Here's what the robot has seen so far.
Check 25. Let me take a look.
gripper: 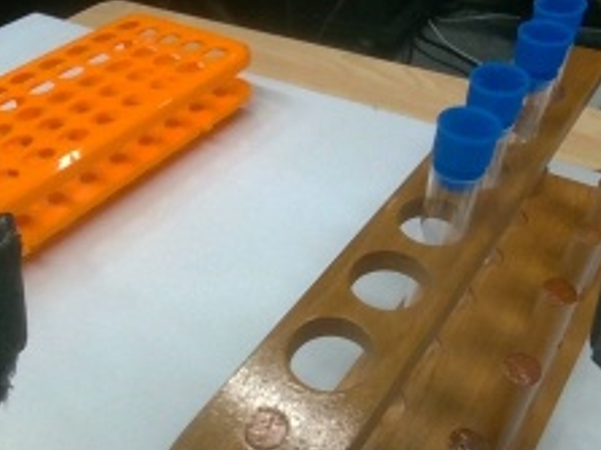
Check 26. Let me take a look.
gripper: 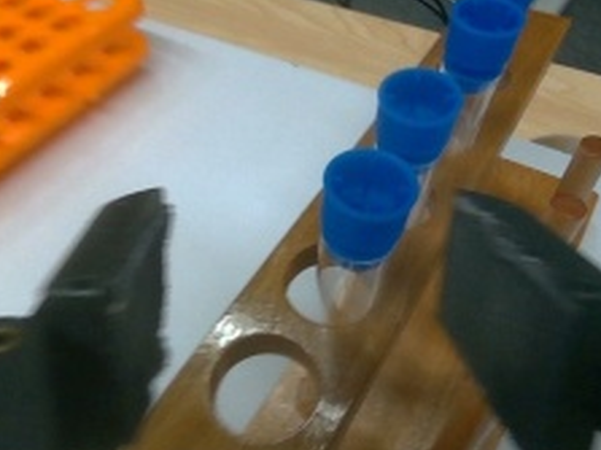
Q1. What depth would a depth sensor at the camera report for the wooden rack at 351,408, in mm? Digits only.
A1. 122

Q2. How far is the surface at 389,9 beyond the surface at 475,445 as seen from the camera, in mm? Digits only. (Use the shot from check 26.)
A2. 1385

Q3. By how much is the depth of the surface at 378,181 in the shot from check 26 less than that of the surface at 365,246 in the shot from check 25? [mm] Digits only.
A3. 91

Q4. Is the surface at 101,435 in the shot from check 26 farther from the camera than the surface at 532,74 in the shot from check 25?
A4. no

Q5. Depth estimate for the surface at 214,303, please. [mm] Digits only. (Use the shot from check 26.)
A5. 233

